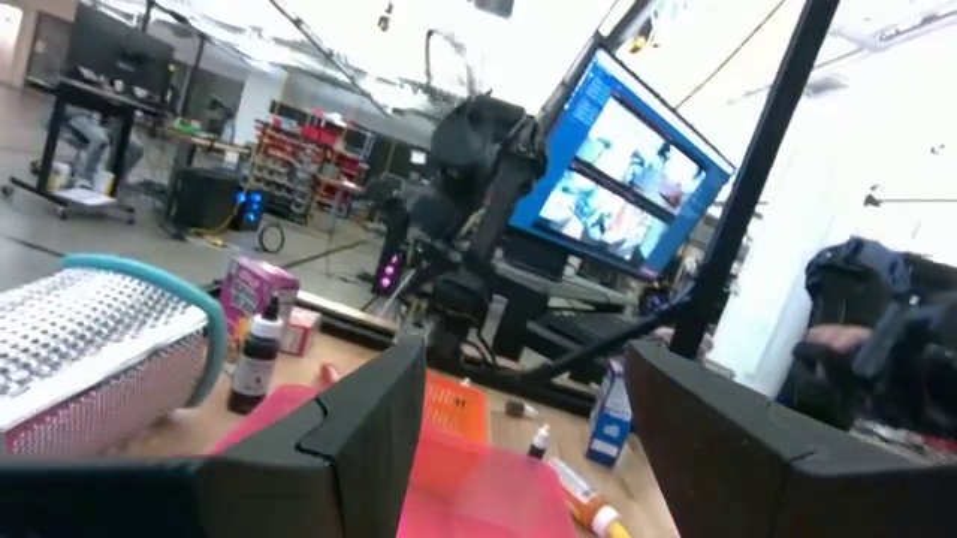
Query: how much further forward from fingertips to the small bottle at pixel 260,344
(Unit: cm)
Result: Approximately 30.2 cm.
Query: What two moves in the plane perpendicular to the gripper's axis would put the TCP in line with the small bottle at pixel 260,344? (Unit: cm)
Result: It's 21.7 cm left and 15.9 cm down in the gripper's frame.
